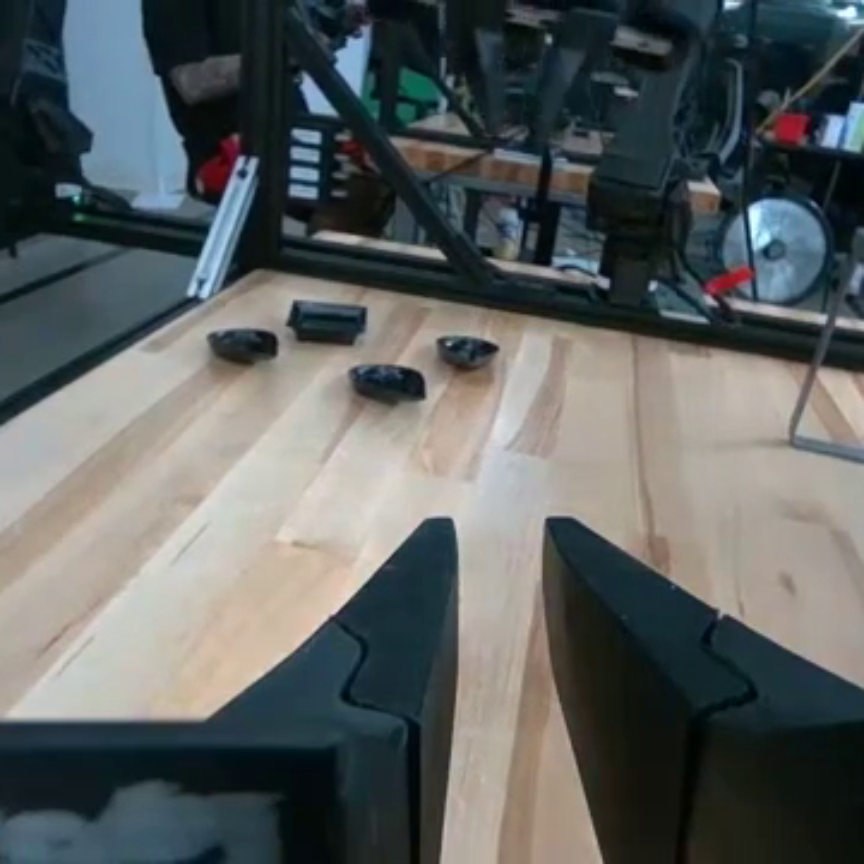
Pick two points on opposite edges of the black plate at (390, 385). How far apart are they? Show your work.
Physical size: about 4.8 cm
Opposite edges: (354, 384), (423, 384)
Size in pixels = 423 - 354 = 69 px
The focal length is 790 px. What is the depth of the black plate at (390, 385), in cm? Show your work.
Depth = focal length * physical size / size in pixels = 790 * 4.8 / 69 = 55.0 cm
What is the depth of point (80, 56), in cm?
356.0
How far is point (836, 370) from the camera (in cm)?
70.1
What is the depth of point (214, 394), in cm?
51.7
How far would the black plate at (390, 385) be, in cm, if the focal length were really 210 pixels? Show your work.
Depth = focal length * physical size / size in pixels = 210 * 4.8 / 69 = 14.6 cm
